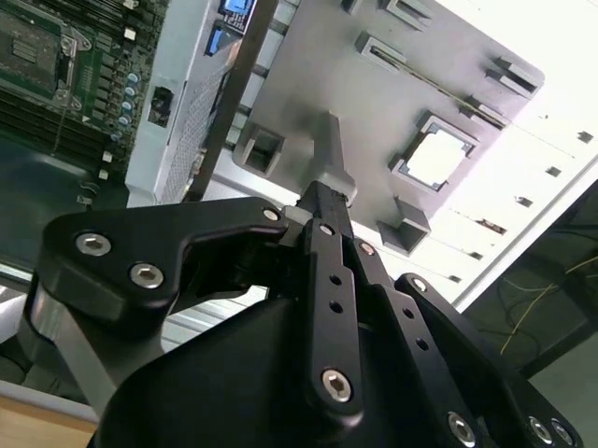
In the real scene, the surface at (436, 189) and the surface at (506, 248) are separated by 0.133 meters, point to point.
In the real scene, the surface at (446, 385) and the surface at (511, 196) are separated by 0.376 meters, point to point.
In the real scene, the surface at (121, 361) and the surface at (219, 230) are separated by 0.039 meters, point to point.
